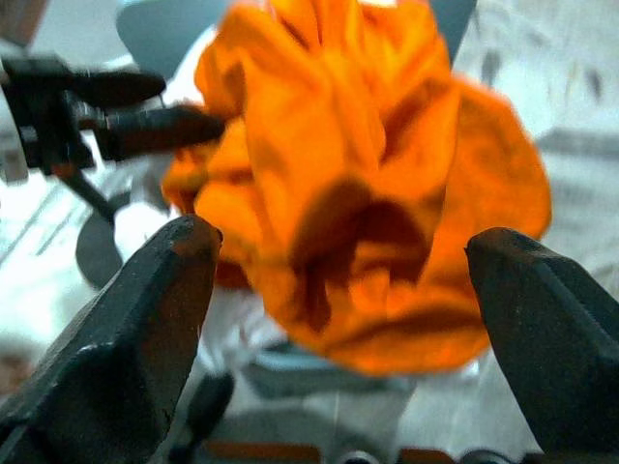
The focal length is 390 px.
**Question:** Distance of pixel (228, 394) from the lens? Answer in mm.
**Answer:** 804 mm

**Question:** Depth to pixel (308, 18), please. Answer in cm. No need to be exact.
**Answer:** 28 cm

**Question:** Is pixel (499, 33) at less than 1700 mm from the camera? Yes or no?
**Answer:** yes

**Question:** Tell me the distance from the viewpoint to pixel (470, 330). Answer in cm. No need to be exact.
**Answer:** 23 cm

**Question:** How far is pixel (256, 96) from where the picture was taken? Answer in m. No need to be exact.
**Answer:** 0.18 m

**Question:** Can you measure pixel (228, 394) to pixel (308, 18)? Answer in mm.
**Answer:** 739 mm

